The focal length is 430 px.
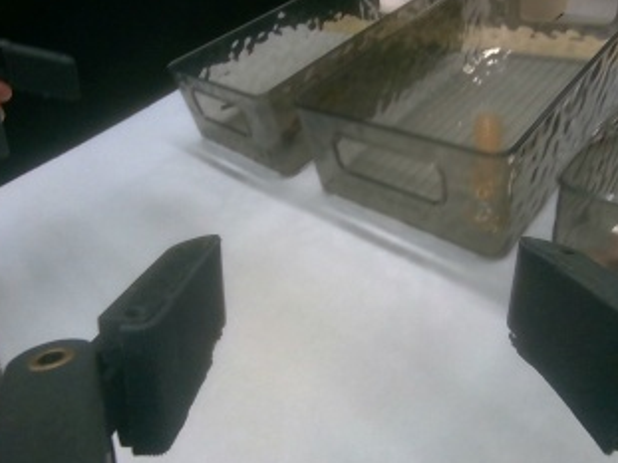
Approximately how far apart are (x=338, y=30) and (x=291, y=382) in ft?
1.458

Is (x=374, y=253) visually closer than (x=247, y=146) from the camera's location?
Yes

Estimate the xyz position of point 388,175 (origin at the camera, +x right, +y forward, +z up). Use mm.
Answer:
(61, 328, 42)

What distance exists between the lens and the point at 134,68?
91.7cm

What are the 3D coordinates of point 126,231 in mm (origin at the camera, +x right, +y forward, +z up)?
(-153, 369, 0)

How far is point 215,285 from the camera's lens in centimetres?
9.2

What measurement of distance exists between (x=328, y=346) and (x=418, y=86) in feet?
0.839

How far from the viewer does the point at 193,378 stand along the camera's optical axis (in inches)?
3.16

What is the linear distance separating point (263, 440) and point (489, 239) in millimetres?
159

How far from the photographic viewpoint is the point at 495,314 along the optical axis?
0.736 ft

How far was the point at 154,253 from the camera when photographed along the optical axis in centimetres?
33.8

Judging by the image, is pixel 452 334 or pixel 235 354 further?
pixel 235 354

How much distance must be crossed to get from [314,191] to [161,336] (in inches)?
11.01

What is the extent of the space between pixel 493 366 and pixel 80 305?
0.909 ft

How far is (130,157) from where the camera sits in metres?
0.464

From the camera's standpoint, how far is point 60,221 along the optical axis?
40.8cm

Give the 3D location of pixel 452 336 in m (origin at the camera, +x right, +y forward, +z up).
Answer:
(0.075, 0.222, -0.055)

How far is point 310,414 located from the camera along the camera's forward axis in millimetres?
212

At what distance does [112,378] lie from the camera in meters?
0.065

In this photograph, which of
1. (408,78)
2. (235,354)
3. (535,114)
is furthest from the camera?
(408,78)

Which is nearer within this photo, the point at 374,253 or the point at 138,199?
the point at 374,253

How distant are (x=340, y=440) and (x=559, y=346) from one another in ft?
0.479

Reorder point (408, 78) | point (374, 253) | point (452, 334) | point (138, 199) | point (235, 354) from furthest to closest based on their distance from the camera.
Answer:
point (138, 199), point (408, 78), point (374, 253), point (235, 354), point (452, 334)
